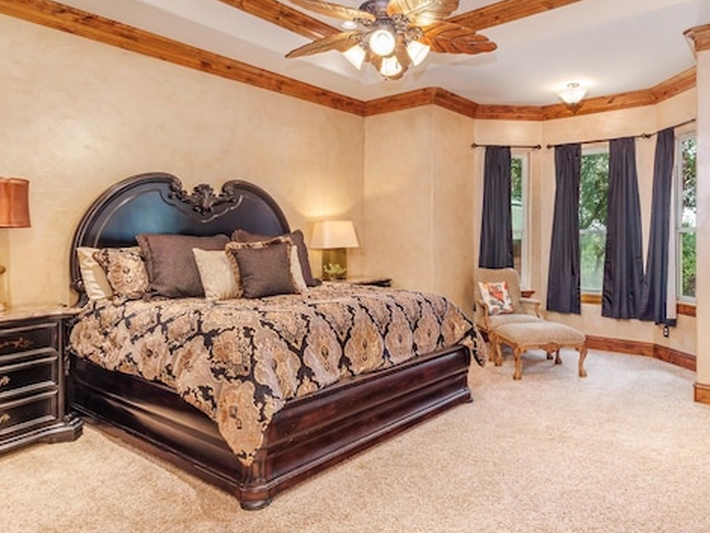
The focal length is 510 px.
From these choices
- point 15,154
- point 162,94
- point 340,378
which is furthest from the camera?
point 162,94

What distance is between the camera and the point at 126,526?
2.39 meters

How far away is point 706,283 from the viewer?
3618 mm

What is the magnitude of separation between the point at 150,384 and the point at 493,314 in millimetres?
3321

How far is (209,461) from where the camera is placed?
2734 mm

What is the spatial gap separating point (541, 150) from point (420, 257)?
2064mm

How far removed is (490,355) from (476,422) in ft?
6.10

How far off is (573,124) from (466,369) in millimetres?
3435

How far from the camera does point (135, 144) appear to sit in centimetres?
409

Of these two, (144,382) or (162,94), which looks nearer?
(144,382)

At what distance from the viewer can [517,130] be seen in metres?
5.87

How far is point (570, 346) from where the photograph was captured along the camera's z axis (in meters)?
4.45

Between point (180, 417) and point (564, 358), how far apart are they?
387 cm

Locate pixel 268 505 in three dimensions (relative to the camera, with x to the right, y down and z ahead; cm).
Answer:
(-39, 111, 250)

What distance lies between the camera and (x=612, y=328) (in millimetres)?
5449

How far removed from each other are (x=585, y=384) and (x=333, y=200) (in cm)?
310

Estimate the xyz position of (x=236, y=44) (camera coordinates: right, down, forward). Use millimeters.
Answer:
(-952, -1812, 4176)

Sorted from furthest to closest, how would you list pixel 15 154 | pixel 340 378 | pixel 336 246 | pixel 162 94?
1. pixel 336 246
2. pixel 162 94
3. pixel 15 154
4. pixel 340 378

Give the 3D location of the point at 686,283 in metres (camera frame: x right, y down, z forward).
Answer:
(3.38, 0.17, 4.89)

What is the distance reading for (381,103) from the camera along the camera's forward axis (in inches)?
221

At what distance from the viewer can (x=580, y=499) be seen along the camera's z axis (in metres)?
2.40

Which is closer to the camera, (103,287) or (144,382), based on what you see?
(144,382)

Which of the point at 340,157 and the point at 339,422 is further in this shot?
the point at 340,157
